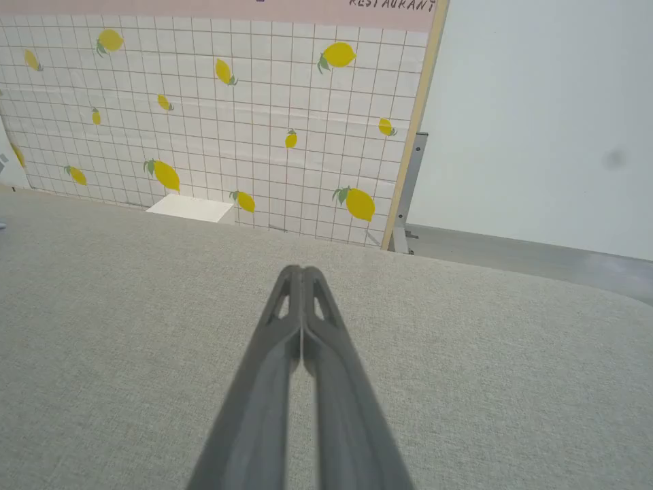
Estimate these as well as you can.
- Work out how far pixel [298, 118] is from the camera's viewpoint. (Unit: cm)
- Around 83.7 centimetres.
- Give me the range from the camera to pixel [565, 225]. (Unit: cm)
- Around 107.8 centimetres.
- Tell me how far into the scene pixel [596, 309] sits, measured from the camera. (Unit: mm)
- Around 409 millimetres.
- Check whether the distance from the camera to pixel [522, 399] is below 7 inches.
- No.
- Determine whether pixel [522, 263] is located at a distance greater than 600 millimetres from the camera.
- Yes.
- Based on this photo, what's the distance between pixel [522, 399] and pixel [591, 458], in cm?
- Around 5.4 centimetres.
